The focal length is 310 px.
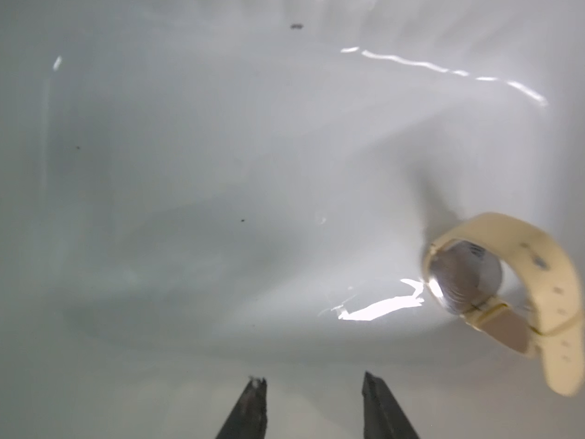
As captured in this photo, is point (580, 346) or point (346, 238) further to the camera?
point (346, 238)

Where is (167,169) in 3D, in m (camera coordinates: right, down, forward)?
(-0.050, -0.019, 0.130)

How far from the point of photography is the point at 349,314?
0.145 metres

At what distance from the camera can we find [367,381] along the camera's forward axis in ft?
0.303

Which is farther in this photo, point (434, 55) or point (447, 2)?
point (434, 55)

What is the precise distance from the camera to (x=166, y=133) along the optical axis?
0.417 ft

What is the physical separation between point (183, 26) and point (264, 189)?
0.065m

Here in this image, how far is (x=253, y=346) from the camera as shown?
0.141 m

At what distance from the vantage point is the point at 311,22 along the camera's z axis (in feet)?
0.387

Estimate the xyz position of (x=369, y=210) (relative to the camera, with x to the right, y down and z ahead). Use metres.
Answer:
(0.034, -0.004, 0.135)

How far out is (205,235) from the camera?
135 millimetres

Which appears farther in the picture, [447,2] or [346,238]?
[346,238]

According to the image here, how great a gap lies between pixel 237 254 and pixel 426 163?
9.0 cm

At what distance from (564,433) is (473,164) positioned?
4.00 inches

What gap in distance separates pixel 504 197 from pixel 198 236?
137mm

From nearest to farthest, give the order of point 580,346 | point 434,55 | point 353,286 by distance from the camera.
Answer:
1. point 580,346
2. point 434,55
3. point 353,286

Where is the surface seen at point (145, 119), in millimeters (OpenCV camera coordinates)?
(-57, -37, 126)

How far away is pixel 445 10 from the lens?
10.1 cm

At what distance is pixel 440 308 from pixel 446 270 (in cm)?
2.0

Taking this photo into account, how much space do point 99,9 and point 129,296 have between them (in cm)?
10.4

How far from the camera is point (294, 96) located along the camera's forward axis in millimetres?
125

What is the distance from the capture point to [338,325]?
0.475ft

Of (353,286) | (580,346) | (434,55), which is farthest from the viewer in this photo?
(353,286)
